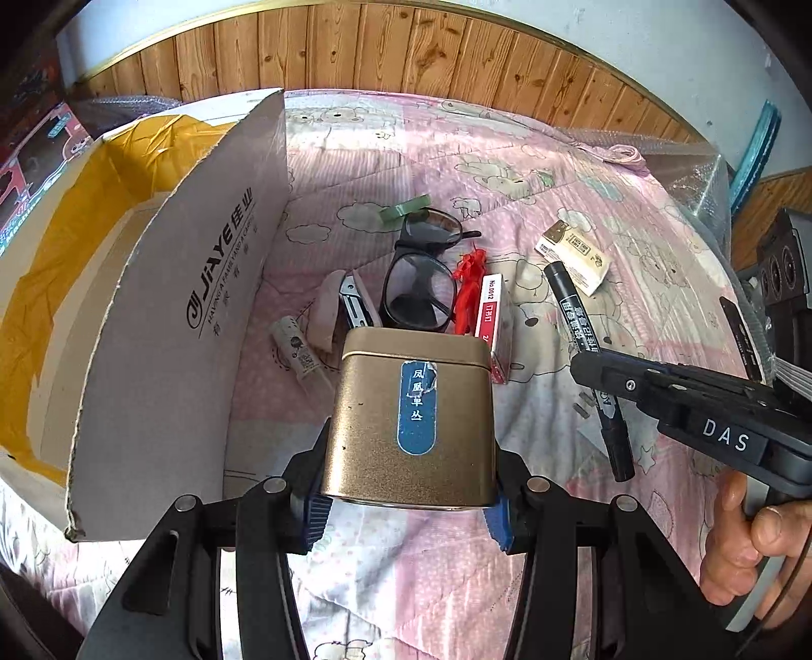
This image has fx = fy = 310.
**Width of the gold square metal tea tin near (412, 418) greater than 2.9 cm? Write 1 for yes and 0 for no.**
1

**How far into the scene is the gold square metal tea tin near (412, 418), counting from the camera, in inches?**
The camera is 3.1 in from the gold square metal tea tin near (412, 418).

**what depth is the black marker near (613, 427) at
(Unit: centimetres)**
I'd estimate 13.8 cm.

